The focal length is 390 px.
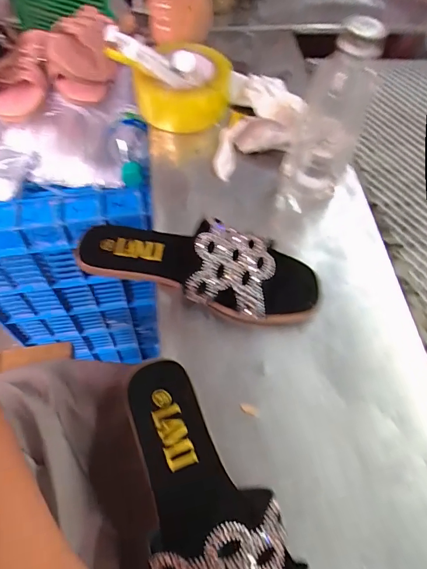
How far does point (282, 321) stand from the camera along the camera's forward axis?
0.362 metres

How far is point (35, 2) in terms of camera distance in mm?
1438

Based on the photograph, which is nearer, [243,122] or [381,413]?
[381,413]

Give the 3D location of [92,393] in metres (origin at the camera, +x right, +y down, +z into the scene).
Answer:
(-0.140, 0.127, 0.448)

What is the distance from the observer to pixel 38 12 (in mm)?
1489

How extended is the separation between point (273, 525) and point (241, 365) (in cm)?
13.1

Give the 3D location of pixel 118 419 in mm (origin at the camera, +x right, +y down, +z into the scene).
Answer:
(-104, 148, 423)

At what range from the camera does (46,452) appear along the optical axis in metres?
0.367

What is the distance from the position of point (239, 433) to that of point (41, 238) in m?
0.412

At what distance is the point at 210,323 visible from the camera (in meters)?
0.371

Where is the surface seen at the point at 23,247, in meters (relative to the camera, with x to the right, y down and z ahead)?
(-0.280, -0.055, 0.570)

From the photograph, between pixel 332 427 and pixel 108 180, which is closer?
pixel 332 427

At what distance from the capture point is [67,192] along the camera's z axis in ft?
1.861

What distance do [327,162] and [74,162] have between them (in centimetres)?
36.5

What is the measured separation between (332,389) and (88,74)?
56.7 cm

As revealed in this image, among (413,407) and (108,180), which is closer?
(413,407)

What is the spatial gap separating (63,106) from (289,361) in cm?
54.9

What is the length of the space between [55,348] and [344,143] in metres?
0.474

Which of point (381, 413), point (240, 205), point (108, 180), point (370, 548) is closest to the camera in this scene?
point (370, 548)

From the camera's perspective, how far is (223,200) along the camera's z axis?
17.92 inches

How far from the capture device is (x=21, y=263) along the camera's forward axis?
0.605 m

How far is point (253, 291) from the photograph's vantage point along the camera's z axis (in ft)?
1.122

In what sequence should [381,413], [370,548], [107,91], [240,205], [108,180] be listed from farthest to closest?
[107,91], [108,180], [240,205], [381,413], [370,548]
